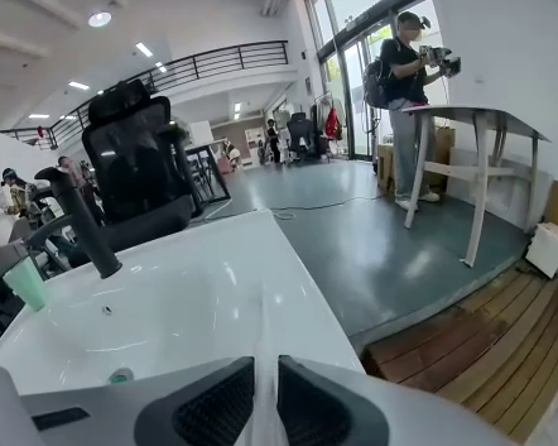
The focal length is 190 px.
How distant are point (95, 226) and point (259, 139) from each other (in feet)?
17.935

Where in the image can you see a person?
(412, 66)

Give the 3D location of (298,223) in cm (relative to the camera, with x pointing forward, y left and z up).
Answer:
(156.2, -15.9, 0.2)

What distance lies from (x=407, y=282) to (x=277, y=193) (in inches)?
72.57

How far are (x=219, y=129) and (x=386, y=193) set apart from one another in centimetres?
462.2

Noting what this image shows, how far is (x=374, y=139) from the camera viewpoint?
3155 millimetres

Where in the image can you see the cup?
(25, 281)

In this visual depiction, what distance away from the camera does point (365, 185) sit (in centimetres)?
224.8

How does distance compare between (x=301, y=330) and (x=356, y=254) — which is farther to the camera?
(x=356, y=254)

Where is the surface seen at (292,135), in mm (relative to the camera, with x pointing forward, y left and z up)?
(3929, -282, 1807)

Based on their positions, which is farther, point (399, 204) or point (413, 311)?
point (399, 204)

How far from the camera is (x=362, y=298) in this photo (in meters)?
0.741

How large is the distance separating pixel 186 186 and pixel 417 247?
134.2 cm

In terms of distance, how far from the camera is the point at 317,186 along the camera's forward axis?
2472 mm

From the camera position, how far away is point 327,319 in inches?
5.16

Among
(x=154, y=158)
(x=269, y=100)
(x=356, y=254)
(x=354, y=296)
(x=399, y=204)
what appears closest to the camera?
(x=354, y=296)

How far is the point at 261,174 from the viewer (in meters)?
3.746

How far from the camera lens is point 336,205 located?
1788 mm

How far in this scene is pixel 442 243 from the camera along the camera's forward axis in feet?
3.243
